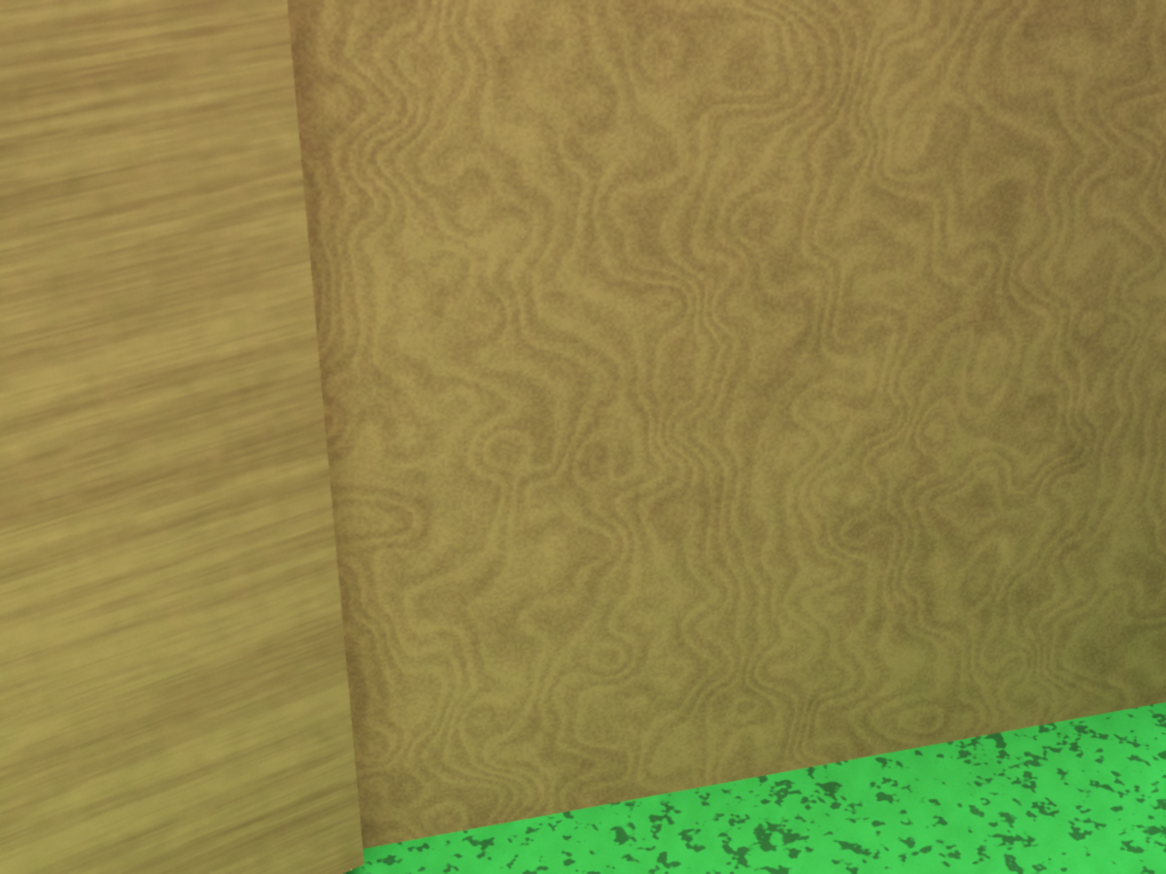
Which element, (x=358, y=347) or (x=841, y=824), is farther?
(x=841, y=824)

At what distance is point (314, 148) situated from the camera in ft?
1.31

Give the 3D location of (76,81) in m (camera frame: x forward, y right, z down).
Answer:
(0.356, -0.099, -0.069)

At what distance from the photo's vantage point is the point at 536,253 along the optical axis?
42.5 centimetres

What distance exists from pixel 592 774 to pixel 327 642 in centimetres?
9.4

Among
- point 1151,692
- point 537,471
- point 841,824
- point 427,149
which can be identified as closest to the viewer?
point 427,149

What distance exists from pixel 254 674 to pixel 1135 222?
0.25 m

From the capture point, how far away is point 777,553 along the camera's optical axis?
481 mm

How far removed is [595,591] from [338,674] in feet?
0.23

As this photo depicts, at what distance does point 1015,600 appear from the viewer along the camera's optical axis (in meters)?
0.51

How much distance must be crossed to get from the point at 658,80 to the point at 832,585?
151mm

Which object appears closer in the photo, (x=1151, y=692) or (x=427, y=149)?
(x=427, y=149)

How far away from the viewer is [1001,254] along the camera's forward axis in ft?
1.50

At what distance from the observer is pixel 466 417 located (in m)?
0.44

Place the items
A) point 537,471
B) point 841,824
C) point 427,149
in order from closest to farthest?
point 427,149 → point 537,471 → point 841,824

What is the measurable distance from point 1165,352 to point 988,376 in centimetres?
5.1

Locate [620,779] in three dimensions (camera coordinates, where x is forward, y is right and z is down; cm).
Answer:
(50.1, 1.0, 9.4)

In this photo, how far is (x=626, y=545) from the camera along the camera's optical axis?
46.8 cm

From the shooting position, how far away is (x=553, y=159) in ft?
1.36

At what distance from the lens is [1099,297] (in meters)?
0.47

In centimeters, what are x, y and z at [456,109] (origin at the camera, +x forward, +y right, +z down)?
(40.5, -2.8, -7.3)

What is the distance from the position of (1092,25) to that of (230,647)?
0.25m
